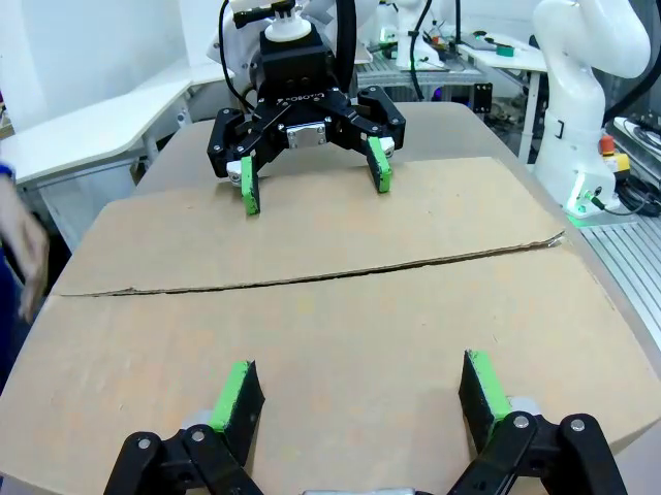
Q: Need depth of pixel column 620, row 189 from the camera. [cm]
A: 64.5cm
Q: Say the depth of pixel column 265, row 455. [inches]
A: 4.7in
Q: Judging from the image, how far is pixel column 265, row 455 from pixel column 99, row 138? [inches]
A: 36.6in
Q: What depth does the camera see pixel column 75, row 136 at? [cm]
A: 85.1cm
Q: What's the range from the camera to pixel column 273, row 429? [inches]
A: 5.1in
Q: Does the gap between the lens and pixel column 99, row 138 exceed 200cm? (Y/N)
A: N
